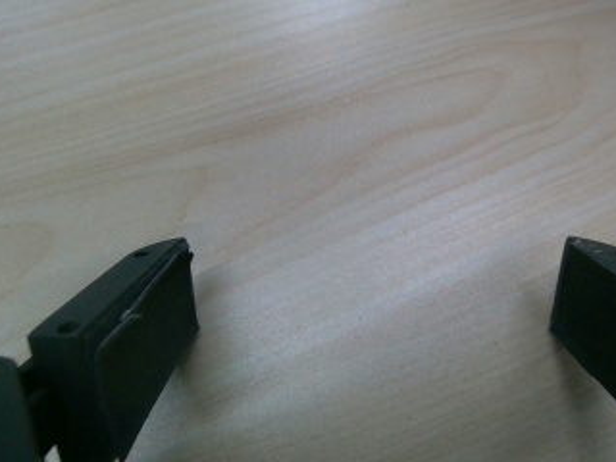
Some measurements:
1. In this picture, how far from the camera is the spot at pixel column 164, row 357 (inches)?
3.0 inches
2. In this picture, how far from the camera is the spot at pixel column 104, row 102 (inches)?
5.1 inches
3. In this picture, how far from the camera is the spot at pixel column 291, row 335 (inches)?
3.9 inches
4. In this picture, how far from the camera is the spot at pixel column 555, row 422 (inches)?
3.5 inches
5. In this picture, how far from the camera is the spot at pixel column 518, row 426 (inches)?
3.5 inches
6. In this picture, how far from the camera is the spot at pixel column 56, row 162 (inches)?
4.8 inches
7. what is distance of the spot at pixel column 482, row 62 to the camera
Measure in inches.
5.2 inches
